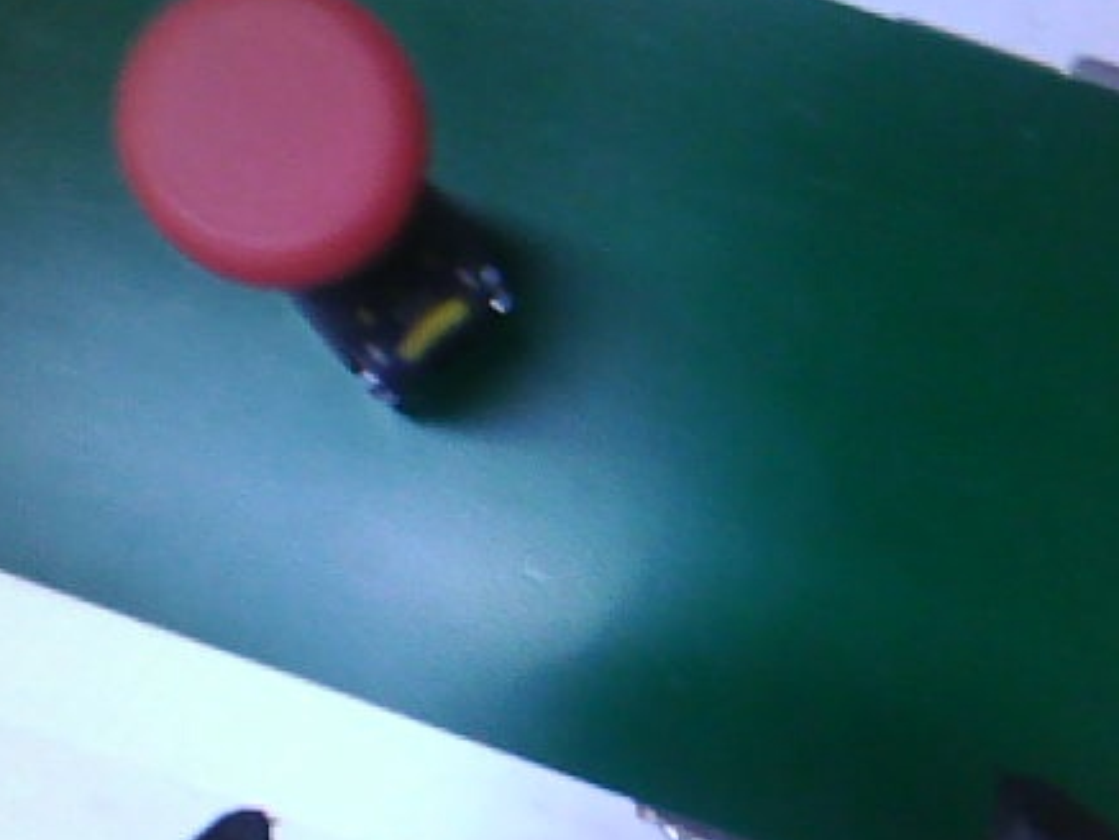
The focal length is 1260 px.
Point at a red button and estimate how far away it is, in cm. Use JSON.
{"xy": [275, 137], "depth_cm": 15.0}
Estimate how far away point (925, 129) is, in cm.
23.4
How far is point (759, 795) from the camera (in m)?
0.226
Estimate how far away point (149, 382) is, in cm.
23.1
